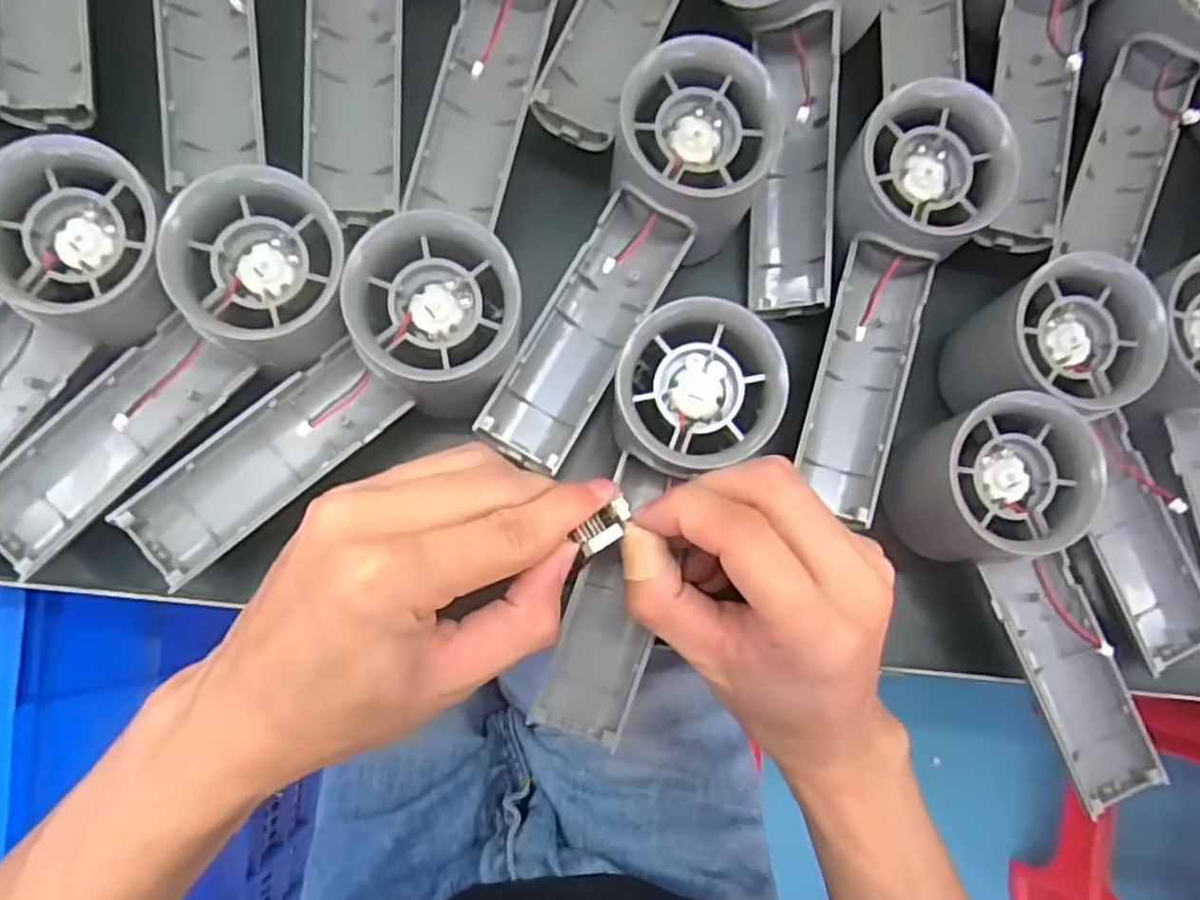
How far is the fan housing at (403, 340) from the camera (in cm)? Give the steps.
Opposite edges: (492, 230), (170, 591)
Real size ~ 17.6 cm
Apparent size = sqrt((492 - 170)**2 + (591 - 230)**2) = 484 px
Focal length ~ 720 px
Distance = focal length * real size / apparent size = 720 * 17.6 / 484 = 26.2 cm
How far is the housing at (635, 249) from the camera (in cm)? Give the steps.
Opposite edges: (734, 42), (544, 473)
Real size ~ 16.6 cm
Apparent size = sqrt((734 - 544)**2 + (473 - 42)**2) = 471 px
Distance = focal length * real size / apparent size = 720 * 16.6 / 471 = 25.4 cm
